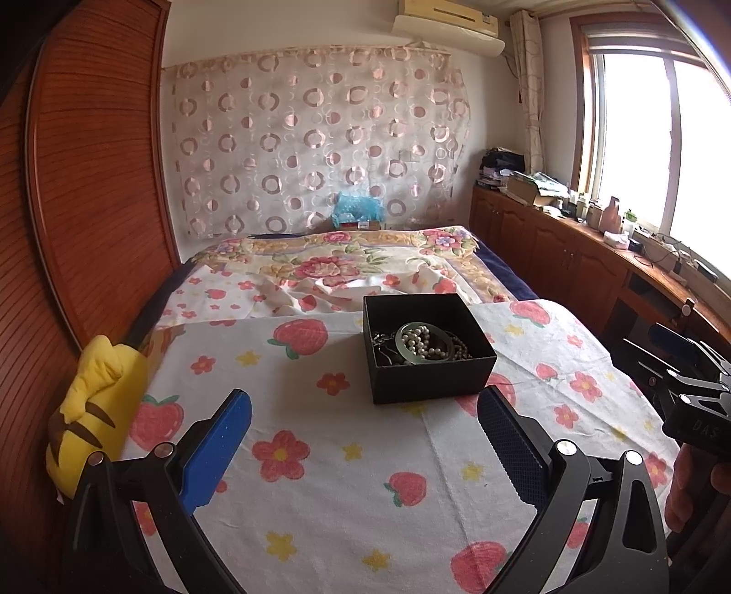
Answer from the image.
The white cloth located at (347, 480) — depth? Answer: roughly 21.2 centimetres
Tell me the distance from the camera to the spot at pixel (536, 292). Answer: roughly 154.8 centimetres
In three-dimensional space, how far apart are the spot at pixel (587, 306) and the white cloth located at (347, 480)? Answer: roughly 152.2 centimetres
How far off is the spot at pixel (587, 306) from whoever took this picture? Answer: roughly 114.4 centimetres
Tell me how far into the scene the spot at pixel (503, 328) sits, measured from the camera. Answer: roughly 39.2 centimetres
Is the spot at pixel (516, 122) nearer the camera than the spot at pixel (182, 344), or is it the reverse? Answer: the spot at pixel (182, 344)
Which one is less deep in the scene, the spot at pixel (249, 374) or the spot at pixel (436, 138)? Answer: the spot at pixel (249, 374)
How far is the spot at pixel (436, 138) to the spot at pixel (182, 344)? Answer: roughly 213.7 centimetres
